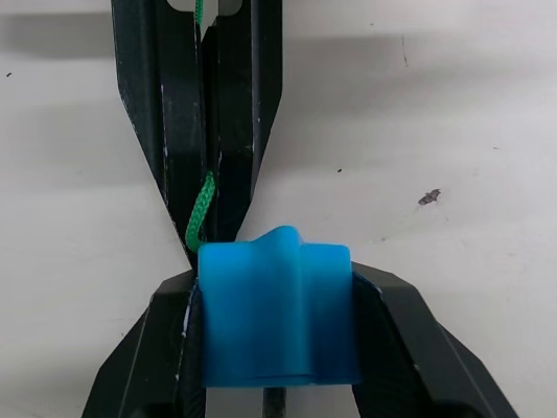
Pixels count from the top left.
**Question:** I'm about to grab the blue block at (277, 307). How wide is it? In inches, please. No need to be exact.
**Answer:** About 1 in

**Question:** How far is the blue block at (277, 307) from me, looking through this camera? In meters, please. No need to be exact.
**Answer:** About 0.08 m

